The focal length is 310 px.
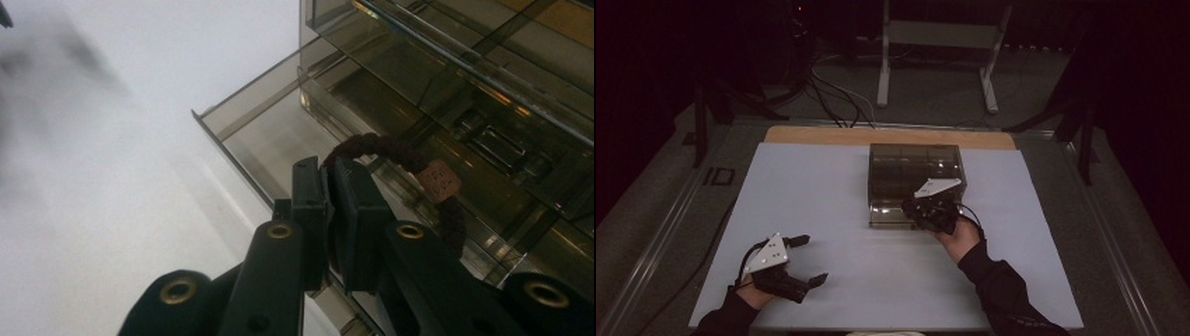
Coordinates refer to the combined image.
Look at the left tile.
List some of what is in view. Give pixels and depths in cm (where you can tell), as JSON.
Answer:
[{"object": "small pinkish tag", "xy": [440, 181], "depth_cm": 9.3}, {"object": "dark red braided hair tie", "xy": [391, 150]}]

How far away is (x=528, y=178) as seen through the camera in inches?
4.15

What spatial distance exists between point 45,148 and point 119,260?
0.11 m

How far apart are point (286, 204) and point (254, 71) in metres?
0.19

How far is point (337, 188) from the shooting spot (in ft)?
0.29

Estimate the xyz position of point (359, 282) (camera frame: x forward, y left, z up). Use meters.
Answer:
(0.077, -0.016, -0.029)

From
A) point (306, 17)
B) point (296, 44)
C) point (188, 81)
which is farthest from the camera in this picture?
point (296, 44)

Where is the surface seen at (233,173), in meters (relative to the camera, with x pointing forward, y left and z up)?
(0.205, 0.043, -0.004)

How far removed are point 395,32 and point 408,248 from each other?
0.10 m

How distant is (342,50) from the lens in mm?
160

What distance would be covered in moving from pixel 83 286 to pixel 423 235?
18.9 cm

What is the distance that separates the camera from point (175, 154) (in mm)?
213

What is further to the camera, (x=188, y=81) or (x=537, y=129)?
(x=188, y=81)

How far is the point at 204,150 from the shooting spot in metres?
0.21

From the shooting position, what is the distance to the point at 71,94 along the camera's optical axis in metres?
0.24

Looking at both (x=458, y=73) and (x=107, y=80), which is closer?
(x=458, y=73)

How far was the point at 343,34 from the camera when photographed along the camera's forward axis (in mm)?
152

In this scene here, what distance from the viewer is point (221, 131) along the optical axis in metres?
0.17
